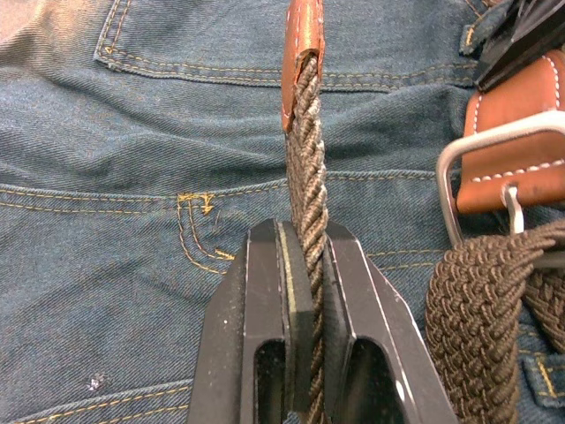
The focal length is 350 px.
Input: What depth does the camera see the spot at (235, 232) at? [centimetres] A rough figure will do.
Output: 14
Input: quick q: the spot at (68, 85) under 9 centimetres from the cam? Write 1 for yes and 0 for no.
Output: 0
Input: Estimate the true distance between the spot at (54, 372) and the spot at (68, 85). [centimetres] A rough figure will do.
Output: 15
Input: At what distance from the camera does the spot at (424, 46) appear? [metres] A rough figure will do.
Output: 0.16
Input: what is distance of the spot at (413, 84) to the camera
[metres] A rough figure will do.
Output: 0.16
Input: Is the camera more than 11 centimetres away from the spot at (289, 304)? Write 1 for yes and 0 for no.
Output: 0
